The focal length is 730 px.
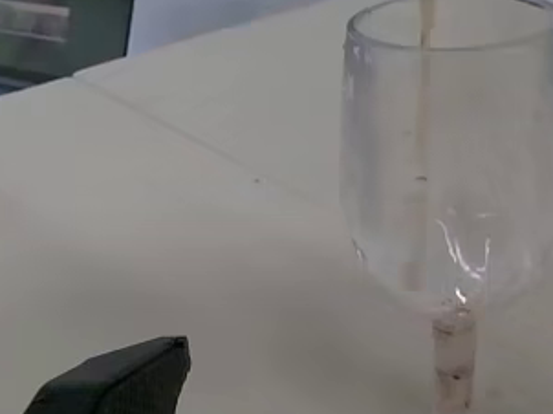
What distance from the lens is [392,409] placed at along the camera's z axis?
0.296 metres

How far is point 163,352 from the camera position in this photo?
93 millimetres

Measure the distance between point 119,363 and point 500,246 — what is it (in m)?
0.133

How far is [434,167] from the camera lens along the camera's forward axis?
0.186m

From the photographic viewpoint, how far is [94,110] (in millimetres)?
658

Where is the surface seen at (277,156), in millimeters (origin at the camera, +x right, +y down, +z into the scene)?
(2, -35, 532)

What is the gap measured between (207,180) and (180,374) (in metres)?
0.415

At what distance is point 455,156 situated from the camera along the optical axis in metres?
0.183

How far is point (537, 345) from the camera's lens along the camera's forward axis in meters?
0.316

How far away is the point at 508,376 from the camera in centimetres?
30.1

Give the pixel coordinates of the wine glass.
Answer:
(458,198)

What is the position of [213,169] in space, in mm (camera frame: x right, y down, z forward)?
(-44, -25, 525)

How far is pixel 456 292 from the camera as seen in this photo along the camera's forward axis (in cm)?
19.9

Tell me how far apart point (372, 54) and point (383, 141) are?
22 mm

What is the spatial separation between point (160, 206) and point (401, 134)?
317mm
